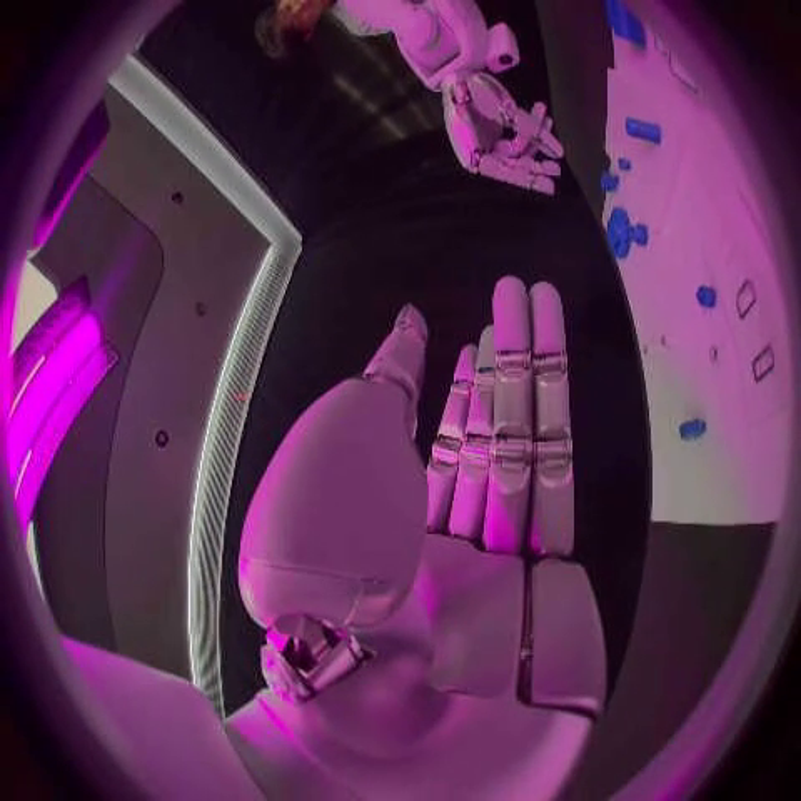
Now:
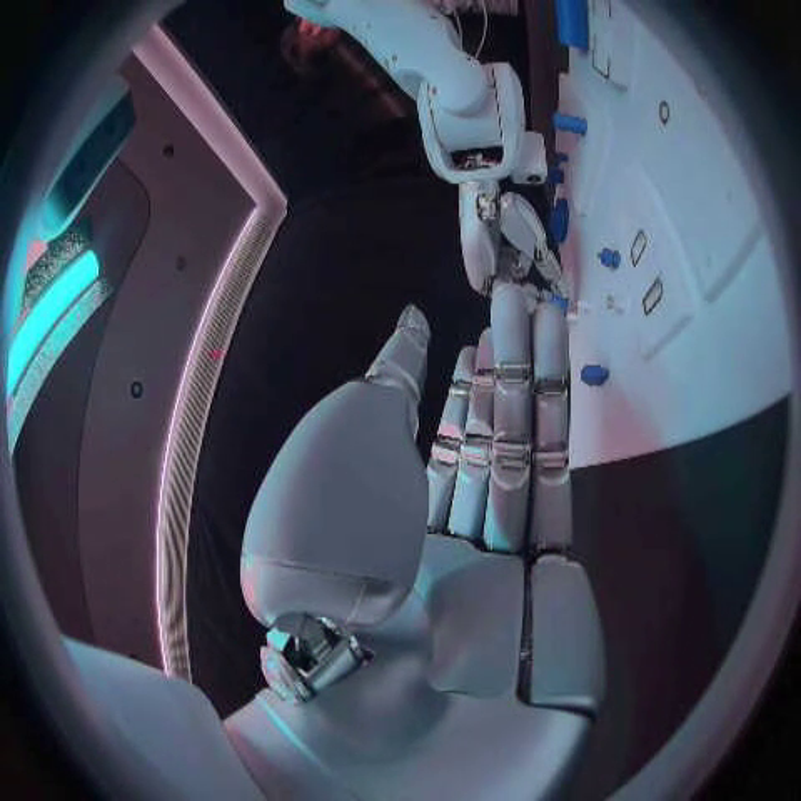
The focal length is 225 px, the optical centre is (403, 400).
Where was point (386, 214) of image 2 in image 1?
[407, 238]
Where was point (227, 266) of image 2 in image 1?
[246, 307]
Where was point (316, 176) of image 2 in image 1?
[328, 207]
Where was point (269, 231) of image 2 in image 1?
[286, 269]
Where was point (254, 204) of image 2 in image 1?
[268, 243]
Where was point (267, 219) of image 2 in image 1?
[283, 257]
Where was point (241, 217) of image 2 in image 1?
[257, 258]
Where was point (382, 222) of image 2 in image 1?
[405, 247]
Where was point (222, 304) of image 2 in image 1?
[244, 346]
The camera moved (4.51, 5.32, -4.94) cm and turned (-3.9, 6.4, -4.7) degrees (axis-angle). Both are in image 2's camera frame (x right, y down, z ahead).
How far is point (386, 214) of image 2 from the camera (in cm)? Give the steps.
Same point in image 1: (407, 238)
Lens distortion: too large to triangulate
Depth by eye: about 84.0 cm
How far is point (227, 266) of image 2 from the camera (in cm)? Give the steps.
Same point in image 1: (246, 307)
Lens distortion: too large to triangulate
Depth by eye: about 116.1 cm
